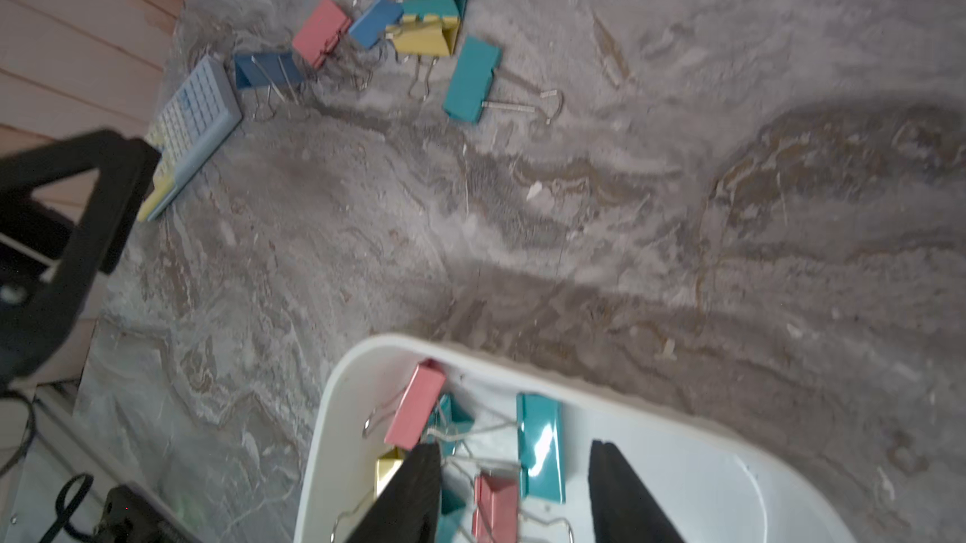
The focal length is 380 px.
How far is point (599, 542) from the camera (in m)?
0.083
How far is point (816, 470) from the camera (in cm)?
18.0
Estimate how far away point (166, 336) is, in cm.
37.4
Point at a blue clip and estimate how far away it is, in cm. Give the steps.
Position in the image: (536, 410)
Opposite edges: (518, 448), (560, 447)
Size in the image = √((560 − 518)² + (448 − 447)²) = 42 px
True size ≈ 2.4 cm
Depth = focal length × true size / size in the image = 380 × 2.4 / 42 = 21.7 cm
